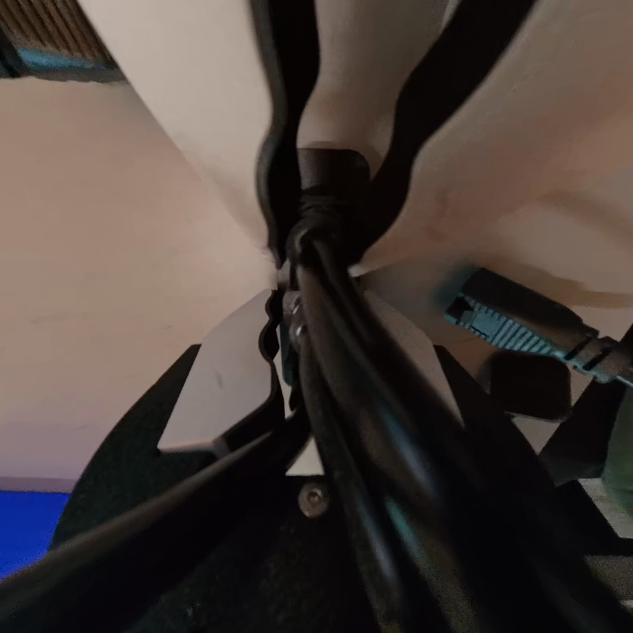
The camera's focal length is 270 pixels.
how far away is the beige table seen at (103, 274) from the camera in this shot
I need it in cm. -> approx. 15.0 centimeters
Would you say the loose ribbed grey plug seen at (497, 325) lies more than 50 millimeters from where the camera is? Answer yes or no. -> yes
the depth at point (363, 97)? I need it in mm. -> approx. 110 millimeters
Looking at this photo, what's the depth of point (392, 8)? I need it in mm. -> approx. 98 millimeters
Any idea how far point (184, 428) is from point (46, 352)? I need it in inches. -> approx. 7.3 inches
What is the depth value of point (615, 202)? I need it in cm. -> approx. 12.3 centimeters
